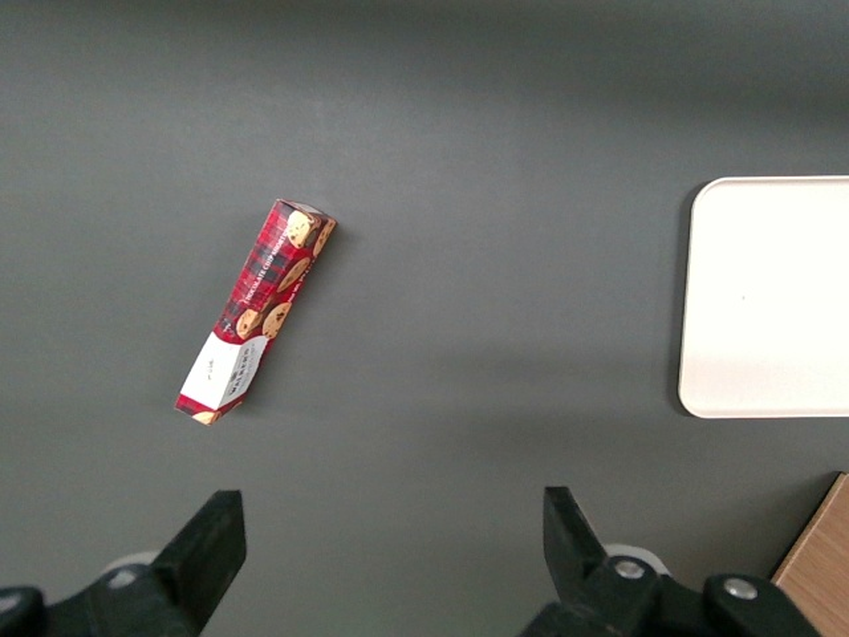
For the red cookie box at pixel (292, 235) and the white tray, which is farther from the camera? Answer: white tray
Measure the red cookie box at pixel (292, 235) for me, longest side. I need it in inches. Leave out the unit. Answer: 9.1
